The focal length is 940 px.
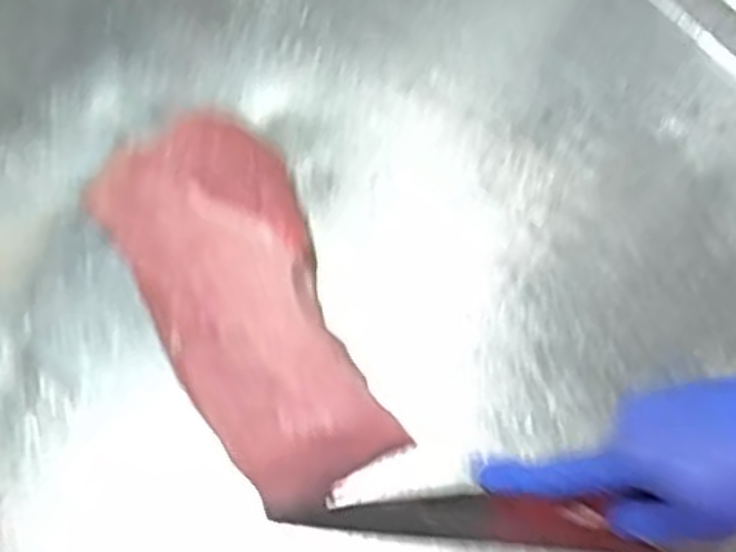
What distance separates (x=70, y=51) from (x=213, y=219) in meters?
0.20

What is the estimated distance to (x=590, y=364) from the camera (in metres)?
0.59

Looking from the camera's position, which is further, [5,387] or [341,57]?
[341,57]

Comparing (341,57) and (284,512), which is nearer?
(284,512)

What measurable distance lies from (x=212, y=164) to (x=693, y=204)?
0.32 metres

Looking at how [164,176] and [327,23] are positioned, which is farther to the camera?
[327,23]

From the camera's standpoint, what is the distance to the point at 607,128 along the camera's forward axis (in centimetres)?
64.2

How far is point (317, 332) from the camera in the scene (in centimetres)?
56.1

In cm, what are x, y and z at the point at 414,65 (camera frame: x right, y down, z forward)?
(3.3, -14.8, 66.3)

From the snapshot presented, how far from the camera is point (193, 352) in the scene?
0.56 metres

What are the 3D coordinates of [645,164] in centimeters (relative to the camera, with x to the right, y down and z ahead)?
(18.7, -7.5, 63.8)

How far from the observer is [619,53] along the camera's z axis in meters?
0.66

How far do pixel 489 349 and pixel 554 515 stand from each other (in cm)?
11.8

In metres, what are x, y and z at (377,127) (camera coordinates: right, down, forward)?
(0.006, -0.104, 0.661)

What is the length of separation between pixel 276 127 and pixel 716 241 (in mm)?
307

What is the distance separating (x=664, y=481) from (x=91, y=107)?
452 mm

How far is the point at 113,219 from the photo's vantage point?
59.9 cm

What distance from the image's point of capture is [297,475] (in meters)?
0.55

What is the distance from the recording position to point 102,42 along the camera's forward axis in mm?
676

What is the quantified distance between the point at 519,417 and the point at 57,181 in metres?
0.35

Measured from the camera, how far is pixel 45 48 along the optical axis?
0.68 meters
